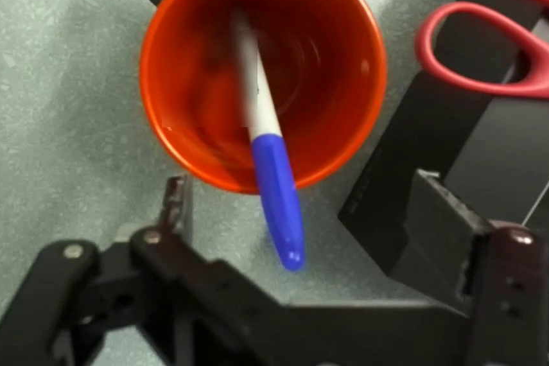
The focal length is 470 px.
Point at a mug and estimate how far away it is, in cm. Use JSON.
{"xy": [306, 10], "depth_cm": 20.2}
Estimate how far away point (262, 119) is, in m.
0.183
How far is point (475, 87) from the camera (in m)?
0.172
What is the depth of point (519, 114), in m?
0.179
